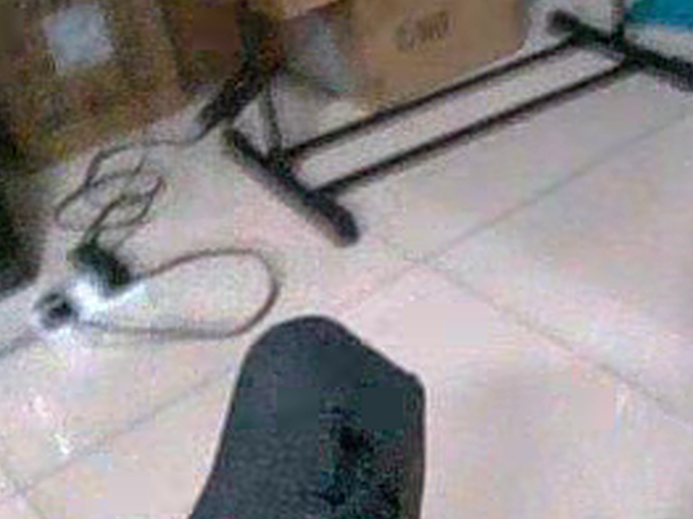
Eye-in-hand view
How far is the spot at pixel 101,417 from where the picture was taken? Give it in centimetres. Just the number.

117

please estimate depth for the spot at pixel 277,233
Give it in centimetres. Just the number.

139

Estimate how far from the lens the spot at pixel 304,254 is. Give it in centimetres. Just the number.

135

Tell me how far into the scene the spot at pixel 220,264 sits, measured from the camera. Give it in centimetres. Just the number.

136

